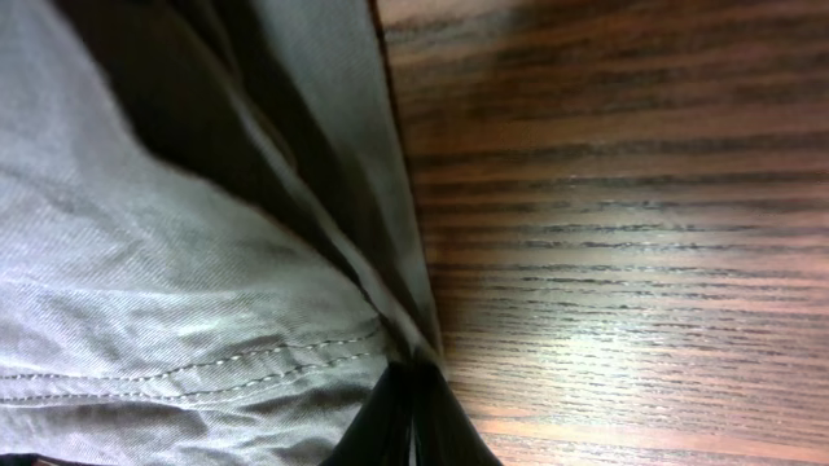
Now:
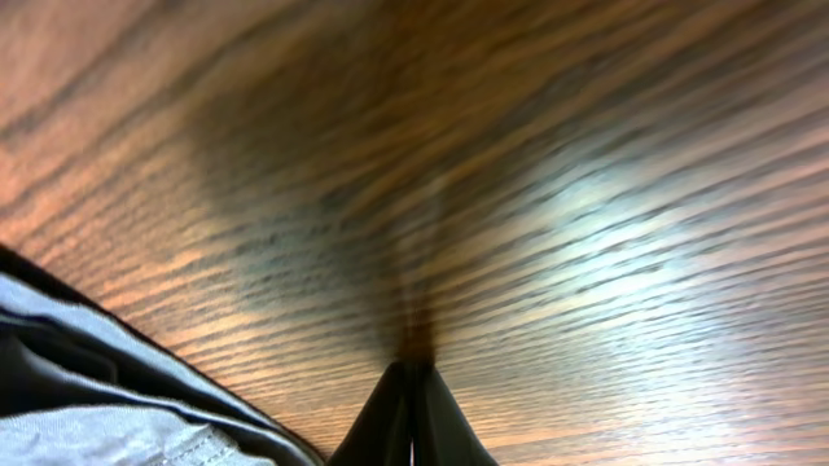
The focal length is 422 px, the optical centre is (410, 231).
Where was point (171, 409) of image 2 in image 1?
[338, 270]
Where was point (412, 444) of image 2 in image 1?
on the gripper
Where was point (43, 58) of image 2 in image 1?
out of view
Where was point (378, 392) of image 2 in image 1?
on the gripper
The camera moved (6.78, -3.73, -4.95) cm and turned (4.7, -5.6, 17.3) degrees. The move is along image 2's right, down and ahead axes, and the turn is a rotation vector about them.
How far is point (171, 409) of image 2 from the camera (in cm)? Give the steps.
Same point in image 1: (338, 270)
Lens distortion: small
With the camera's turn undone = (338, 270) rotated by (-4.7, 5.6, -17.3) degrees = (399, 318)
Disparity in x = 399 - 171 = 228 px
Pixels from centre = 399 - 410 = -11 px
Depth = (focal length × move right - pixels from centre × move ahead) / disparity = (422 × 6.78 - (-11) × (-4.95)) / 228 = (2861.16 - 54.45) / 228 = 2806.71 / 228 = 12.3 cm
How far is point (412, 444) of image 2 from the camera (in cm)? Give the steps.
Same point in image 1: it moves with the camera, so can't triangulate
Depth ≈ 7.9 cm
